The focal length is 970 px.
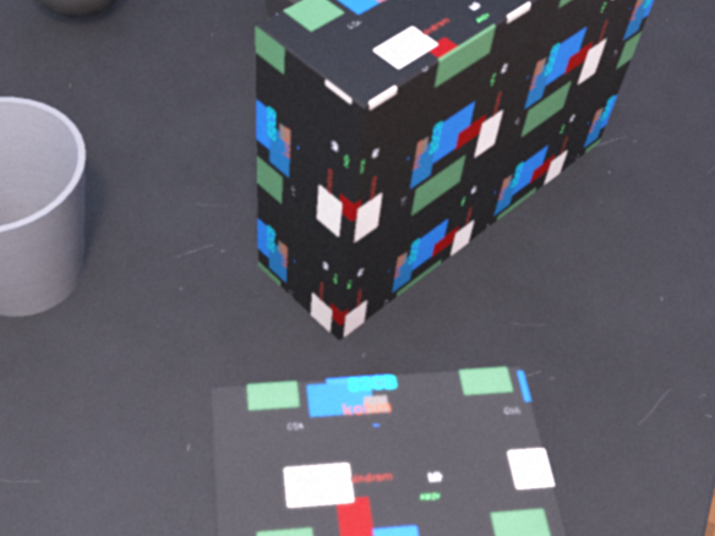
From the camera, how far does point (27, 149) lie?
476mm

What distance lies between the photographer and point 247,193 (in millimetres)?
539

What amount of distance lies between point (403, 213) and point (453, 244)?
0.08 m

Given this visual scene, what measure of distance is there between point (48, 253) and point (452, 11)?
0.693ft

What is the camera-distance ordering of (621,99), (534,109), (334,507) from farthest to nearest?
(621,99) > (534,109) > (334,507)

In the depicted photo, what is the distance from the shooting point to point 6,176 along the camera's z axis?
0.49 meters

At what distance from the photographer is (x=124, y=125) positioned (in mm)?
564

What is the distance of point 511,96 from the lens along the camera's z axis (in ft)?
1.47

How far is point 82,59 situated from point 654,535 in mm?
423

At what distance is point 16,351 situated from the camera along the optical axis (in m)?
0.47

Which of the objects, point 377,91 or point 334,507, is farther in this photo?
point 377,91

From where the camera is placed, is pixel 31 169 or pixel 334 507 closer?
pixel 334 507

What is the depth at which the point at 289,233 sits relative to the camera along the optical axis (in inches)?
18.11

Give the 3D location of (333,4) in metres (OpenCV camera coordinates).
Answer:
(-0.010, -0.107, 0.394)

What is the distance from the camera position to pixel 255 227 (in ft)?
1.72

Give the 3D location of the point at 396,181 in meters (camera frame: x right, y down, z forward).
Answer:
(0.016, -0.037, 0.417)

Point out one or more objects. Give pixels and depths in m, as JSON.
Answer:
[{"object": "box", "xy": [386, 504], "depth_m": 0.263}]

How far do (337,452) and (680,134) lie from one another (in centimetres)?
40.1
